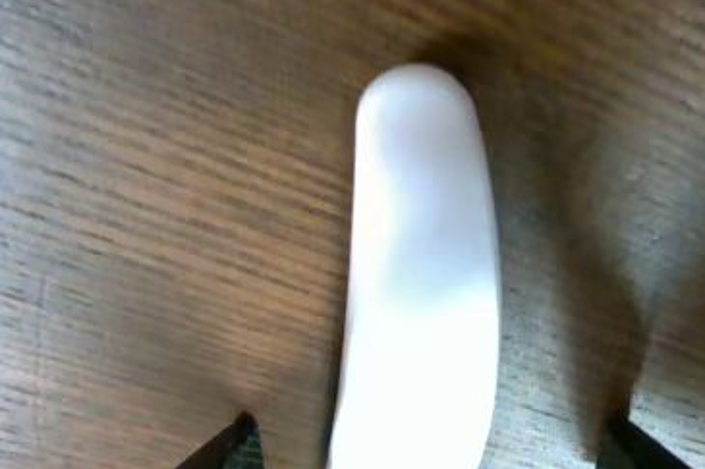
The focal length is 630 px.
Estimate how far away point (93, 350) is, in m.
0.086
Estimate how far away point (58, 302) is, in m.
0.082
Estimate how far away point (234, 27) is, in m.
0.062
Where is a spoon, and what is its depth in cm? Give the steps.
Location: (418, 379)
Opposite edges: (347, 319), (498, 337)
Size in pixels = √((498 − 347)² + (337 − 319)²) = 152 px
Real size ≈ 1.9 cm
Distance = focal length × real size ÷ size in pixels = 630 × 1.9 ÷ 152 = 7.9 cm
